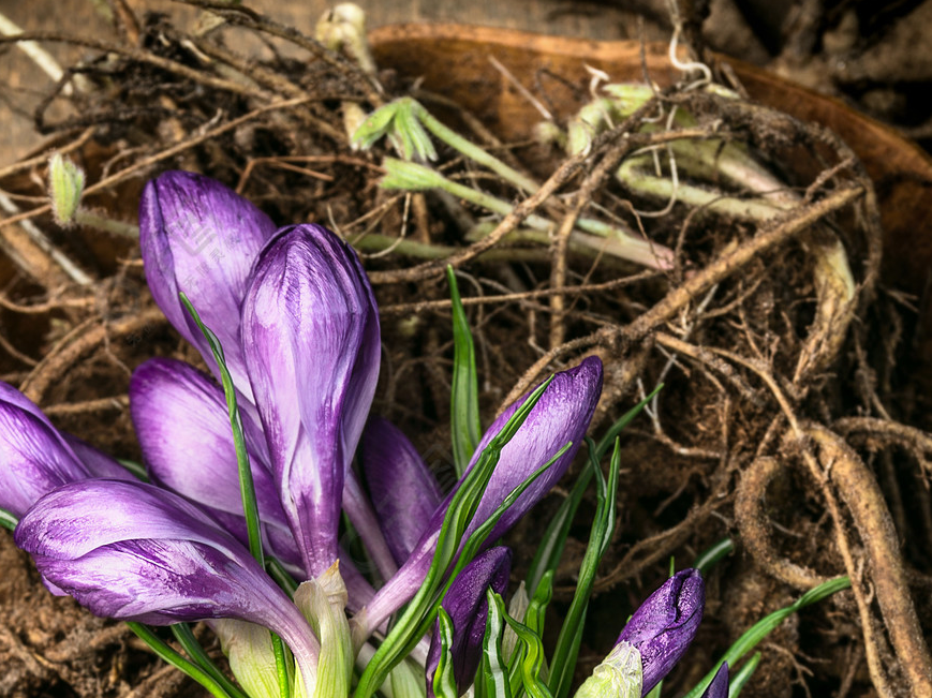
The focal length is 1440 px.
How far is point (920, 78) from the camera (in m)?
0.267
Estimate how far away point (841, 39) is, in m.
0.275
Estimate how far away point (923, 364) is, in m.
0.240
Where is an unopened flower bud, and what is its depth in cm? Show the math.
Position in the image: (65, 189)
Endpoints: (61, 153), (68, 228)
Size in pixels = √((68 − 61)² + (228 − 153)²) = 75 px
Actual size ≈ 1.1 cm
Distance = focal length × actual size ÷ size in pixels = 1440 × 1.1 ÷ 75 = 21.1 cm
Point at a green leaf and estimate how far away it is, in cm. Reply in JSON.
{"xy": [251, 521], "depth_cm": 18.5}
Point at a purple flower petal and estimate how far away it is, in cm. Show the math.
Position in the image: (311, 373)
Endpoints: (308, 225), (317, 574)
Size in pixels = √((317 − 308)² + (574 − 225)²) = 349 px
Actual size ≈ 4.5 cm
Distance = focal length × actual size ÷ size in pixels = 1440 × 4.5 ÷ 349 = 18.6 cm
